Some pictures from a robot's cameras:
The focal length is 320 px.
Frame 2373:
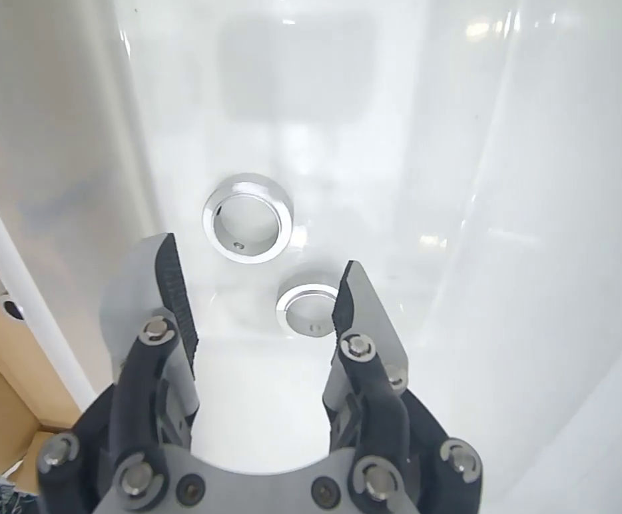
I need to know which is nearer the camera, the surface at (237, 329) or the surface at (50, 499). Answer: The surface at (50, 499) is nearer.
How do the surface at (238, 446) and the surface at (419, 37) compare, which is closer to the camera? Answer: The nearer one is the surface at (419, 37).
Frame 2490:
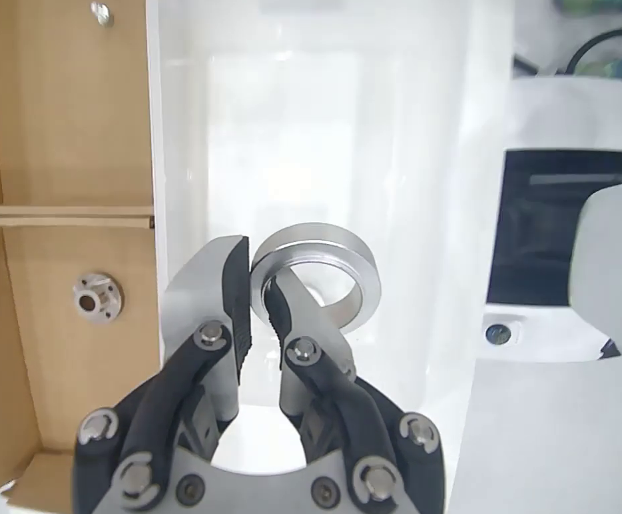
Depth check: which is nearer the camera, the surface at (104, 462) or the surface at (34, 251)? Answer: Going with the surface at (104, 462).
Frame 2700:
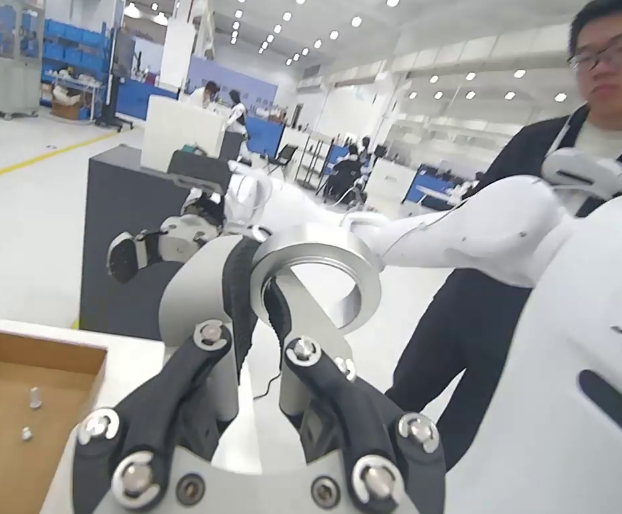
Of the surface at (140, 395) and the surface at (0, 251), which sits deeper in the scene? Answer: Probably the surface at (0, 251).
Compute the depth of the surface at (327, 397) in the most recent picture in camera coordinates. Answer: 78 mm.
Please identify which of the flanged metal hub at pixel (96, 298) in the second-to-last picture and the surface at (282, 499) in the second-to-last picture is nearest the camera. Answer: The surface at (282, 499) in the second-to-last picture, it seems.
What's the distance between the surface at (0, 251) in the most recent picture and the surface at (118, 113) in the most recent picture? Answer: Approximately 5633 mm.
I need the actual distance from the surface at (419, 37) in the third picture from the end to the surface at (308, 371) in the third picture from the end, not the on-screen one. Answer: It comes to 216 mm.
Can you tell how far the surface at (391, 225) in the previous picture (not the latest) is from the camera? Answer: Approximately 315 mm.
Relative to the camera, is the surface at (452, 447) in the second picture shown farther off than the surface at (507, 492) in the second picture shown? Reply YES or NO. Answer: NO
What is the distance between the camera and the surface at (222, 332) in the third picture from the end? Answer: Close to 228 mm.
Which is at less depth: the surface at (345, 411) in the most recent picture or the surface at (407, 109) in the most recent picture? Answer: The closer one is the surface at (345, 411) in the most recent picture.
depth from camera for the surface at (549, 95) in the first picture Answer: Around 154 mm.
